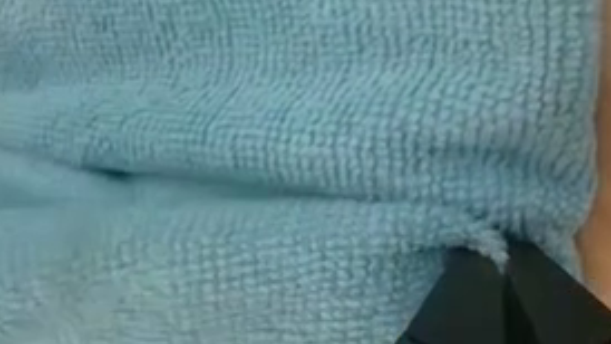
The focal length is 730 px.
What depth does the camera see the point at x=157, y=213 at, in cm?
12.7 centimetres
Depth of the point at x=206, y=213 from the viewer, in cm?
12.2 centimetres
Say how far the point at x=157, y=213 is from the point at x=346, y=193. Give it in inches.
1.3 inches
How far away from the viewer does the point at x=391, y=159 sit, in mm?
106 millimetres
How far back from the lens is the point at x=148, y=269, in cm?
12.5 centimetres
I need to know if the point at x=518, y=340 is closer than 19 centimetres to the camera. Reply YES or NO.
YES
